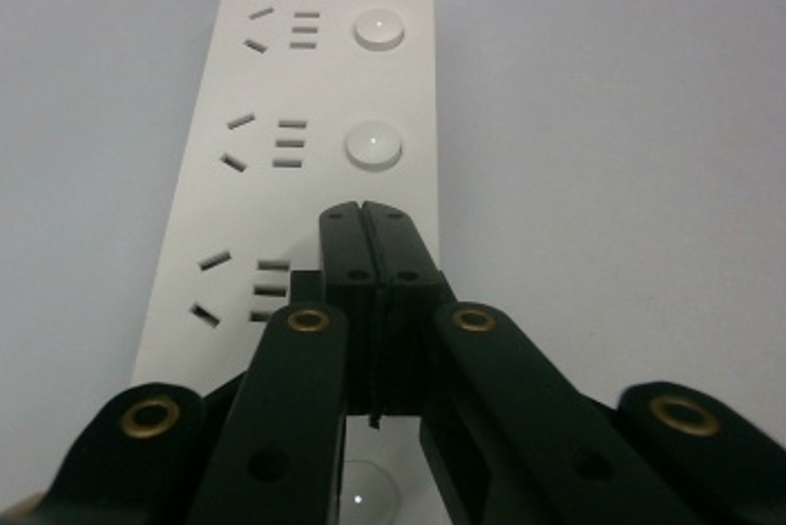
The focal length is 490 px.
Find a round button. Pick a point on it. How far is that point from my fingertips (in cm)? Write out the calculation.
Where the fingertips would meet: pixel (369, 277), depth ~ 11.2 cm
Round button: pixel (380, 27), depth ~ 14.9 cm
Forward = object depth - fingertip depth = 14.9 - 11.2 = 3.7 cm
Right of the fingertips ~ 0.7 cm
Down from the fingertips ~ -7.6 cm
Total distance = sqrt(forward**2 + right**2 + down**2) = sqrt(3.7**2 + 0.7**2 + (-7.6)**2) = 8.5 cm
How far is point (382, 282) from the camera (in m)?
0.082
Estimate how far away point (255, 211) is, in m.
0.126
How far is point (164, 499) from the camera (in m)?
0.050
